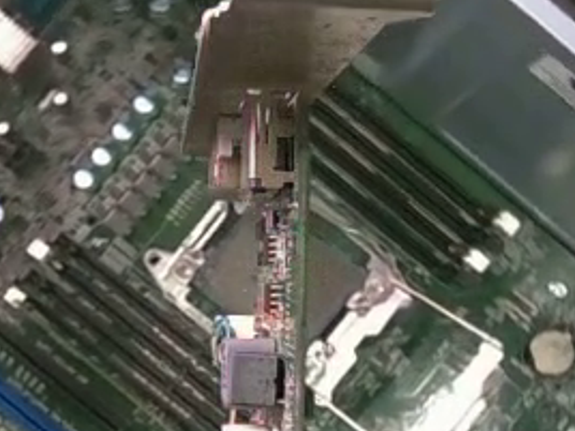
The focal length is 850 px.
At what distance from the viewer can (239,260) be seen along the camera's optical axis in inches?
14.49

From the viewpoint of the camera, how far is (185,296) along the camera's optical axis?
14.36 inches

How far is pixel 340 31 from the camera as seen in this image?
109 mm

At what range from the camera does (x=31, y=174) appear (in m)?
0.36

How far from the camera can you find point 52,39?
37.1 cm

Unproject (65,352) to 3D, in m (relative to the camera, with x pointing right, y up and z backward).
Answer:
(-0.096, -0.059, -0.356)

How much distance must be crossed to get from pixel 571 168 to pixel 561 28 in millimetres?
93

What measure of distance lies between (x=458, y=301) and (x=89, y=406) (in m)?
0.17

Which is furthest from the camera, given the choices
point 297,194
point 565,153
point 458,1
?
point 565,153

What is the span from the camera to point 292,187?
127 mm

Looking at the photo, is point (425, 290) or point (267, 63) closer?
point (267, 63)

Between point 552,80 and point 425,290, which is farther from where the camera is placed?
point 425,290

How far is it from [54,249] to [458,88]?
17.6cm

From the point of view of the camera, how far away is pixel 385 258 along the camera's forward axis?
1.221 ft

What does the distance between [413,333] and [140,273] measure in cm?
12.2

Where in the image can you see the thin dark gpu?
(264, 241)

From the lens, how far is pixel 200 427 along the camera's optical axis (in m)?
0.36

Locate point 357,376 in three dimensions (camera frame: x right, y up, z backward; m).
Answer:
(0.030, -0.070, -0.369)
